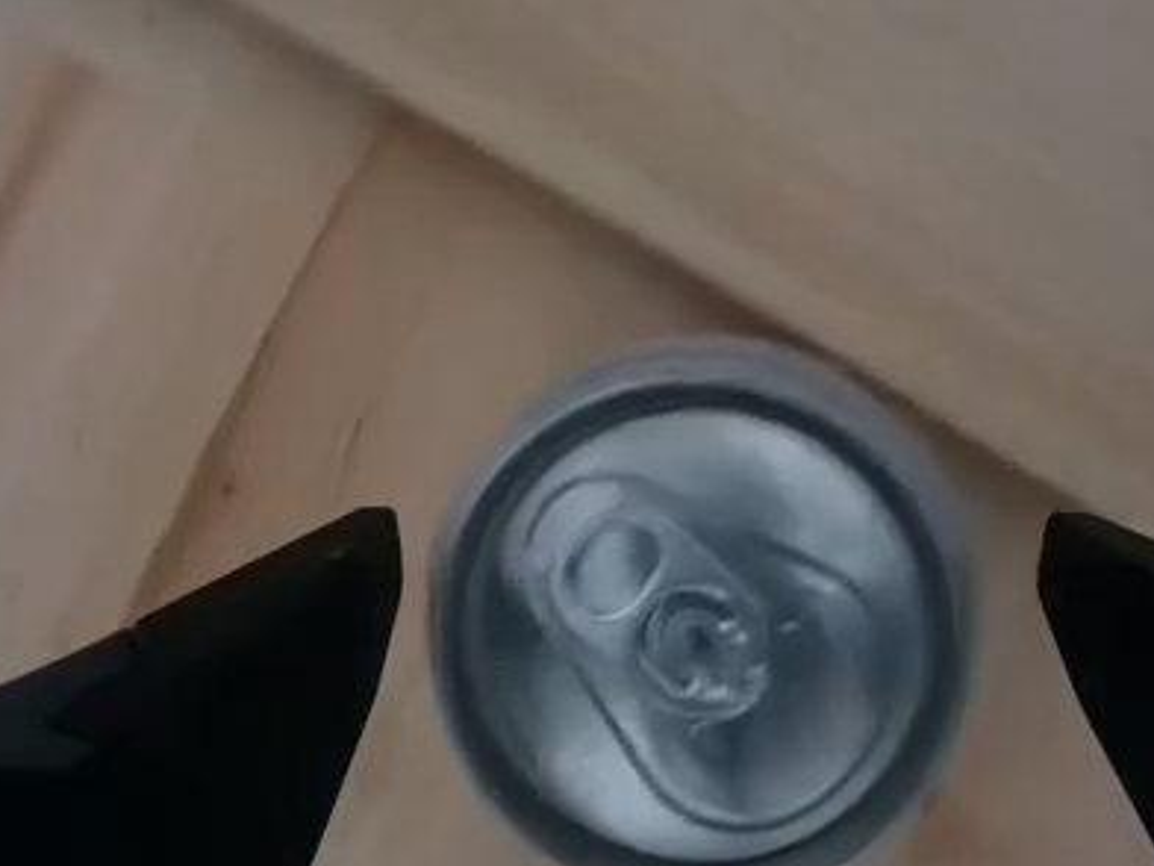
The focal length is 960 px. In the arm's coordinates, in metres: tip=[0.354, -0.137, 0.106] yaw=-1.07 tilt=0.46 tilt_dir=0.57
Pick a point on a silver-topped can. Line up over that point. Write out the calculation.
Silver-topped can: at (705, 608)
Where the gripper would land: (730, 558)
Gap right in the image ≈ -0.003 m
Gap up in the image ≈ -0.003 m
Image right, in the arm's axes = (cos(yaw), sin(yaw)) = (cos(-1.07), sin(-1.07)) = (0.480, -0.877)
Image up, in the arm's axes = (-sin(yaw), cos(yaw)) = (0.877, 0.480)
Move = gap right × image right + gap up × image up = -0.003 × (0.480, -0.877) + (-0.003) × (0.877, 0.480) = (-0.004, 0.001) m
Target = tip + move = (0.354, -0.137) + (-0.004, 0.001) = (0.350, -0.136) m
Length of the move = √((-0.004)² + 0.001²) = 0.004 m
Already lined up (within 0.02 m)? 0.004 < 0.02, so yes
